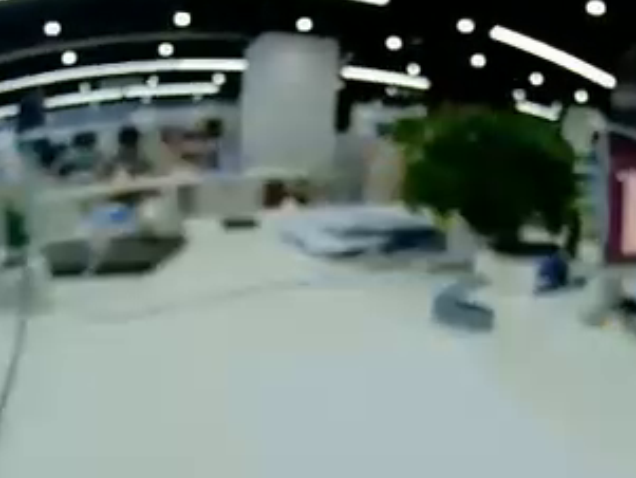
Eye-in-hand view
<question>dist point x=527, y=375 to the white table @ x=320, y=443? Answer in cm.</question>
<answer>Roughly 19.9 cm in a straight line.</answer>
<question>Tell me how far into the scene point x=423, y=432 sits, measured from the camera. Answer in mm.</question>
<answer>Somewhere near 277 mm.</answer>
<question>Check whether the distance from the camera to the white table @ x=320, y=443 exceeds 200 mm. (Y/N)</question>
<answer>Y</answer>
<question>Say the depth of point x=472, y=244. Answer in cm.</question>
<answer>It's 68.6 cm away.</answer>
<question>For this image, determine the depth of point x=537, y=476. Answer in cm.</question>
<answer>The camera is 22.2 cm from point x=537, y=476.</answer>
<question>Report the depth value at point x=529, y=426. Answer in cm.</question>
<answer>Looks like 27.6 cm.</answer>
